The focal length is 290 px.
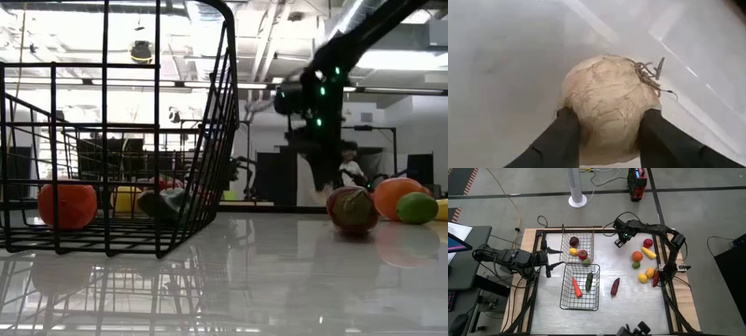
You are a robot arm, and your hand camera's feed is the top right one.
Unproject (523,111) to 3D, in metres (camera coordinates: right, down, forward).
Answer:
(-0.041, 0.015, 0.156)

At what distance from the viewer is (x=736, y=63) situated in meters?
0.179

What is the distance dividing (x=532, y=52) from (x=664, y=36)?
0.075m

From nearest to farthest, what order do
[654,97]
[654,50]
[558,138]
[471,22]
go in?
[558,138] < [654,97] < [471,22] < [654,50]

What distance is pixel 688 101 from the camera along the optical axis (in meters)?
0.177

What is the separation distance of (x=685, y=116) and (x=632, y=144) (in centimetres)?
9.0

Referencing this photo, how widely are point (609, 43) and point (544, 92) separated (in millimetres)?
45

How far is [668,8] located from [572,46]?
0.059m

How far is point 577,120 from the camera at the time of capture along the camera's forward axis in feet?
0.312

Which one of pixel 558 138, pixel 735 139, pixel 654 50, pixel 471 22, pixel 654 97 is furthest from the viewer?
pixel 735 139

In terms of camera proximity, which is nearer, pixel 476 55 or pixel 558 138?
pixel 558 138

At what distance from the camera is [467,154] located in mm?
154

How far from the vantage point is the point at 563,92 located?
10.9 cm

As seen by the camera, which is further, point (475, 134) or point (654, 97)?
point (475, 134)

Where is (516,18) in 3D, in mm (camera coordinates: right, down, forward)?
(-42, -34, 146)

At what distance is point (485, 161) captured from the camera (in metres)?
0.157

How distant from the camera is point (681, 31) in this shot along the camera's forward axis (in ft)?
0.550

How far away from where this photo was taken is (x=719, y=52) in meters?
0.175

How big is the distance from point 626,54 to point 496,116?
79 millimetres

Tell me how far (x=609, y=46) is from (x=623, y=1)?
26mm

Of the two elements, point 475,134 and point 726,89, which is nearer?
point 475,134

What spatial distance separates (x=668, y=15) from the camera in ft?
0.538

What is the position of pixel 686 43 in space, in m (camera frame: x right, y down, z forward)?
(0.052, -0.024, 0.170)
